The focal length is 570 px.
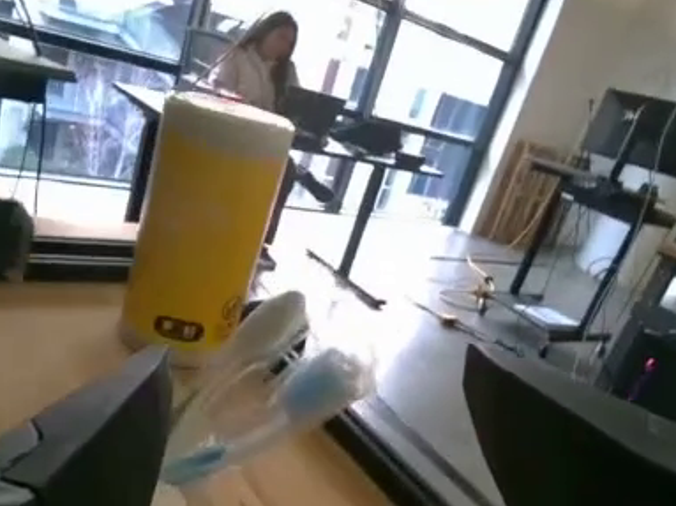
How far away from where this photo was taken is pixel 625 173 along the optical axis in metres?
3.18

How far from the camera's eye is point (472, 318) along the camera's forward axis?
3377 mm

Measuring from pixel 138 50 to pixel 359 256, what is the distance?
1.88 m

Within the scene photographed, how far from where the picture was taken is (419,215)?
16.962ft

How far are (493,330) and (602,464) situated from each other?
3.36 m

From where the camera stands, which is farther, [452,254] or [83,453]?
[452,254]

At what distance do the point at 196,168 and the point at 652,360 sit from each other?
8.688 feet

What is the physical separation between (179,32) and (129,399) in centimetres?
367.5

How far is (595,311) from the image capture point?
3427 millimetres

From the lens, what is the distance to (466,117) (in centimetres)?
503.5

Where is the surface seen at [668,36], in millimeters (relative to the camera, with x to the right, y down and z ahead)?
(2628, -1743, 4910)

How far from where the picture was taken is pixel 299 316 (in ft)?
0.68

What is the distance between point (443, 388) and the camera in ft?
8.11

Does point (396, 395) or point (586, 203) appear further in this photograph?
point (586, 203)

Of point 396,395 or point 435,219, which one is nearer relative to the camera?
point 396,395

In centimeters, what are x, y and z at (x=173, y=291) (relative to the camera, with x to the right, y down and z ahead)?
(-13.2, 3.1, 44.5)

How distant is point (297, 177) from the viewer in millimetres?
2962
